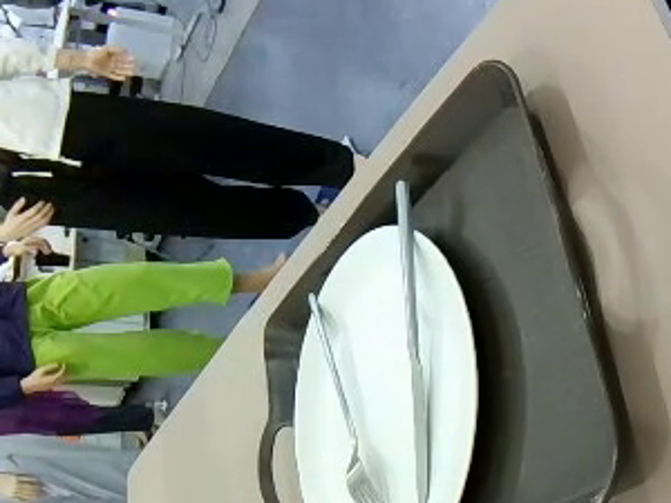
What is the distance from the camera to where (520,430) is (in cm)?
45.5

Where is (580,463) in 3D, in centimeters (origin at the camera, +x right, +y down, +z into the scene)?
(13.0, 11.2, 40.6)

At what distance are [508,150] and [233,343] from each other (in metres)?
0.506

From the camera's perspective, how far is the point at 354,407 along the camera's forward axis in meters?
0.617

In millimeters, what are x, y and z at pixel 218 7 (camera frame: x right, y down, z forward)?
(-679, -1394, 4462)

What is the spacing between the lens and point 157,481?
1.165 meters

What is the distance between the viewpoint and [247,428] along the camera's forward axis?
853 millimetres

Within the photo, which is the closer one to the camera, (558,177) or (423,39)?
(558,177)

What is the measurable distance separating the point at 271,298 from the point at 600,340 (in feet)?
1.604

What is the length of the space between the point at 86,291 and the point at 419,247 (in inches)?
90.28

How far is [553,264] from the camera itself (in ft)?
1.486

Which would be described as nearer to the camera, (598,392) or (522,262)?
(598,392)

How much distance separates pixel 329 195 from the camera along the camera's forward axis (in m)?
2.624

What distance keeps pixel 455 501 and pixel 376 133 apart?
7.034ft

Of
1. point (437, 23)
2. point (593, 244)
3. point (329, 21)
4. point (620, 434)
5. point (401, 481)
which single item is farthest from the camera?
point (329, 21)

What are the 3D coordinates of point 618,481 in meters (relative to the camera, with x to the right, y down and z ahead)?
(0.144, 0.116, 0.383)

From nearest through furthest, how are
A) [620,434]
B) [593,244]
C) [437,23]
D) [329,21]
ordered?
[620,434] → [593,244] → [437,23] → [329,21]

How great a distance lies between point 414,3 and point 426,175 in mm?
2031

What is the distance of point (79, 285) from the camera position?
266.7 cm

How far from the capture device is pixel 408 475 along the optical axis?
0.533 metres

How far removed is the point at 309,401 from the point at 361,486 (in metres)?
0.112

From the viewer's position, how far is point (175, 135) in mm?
2214
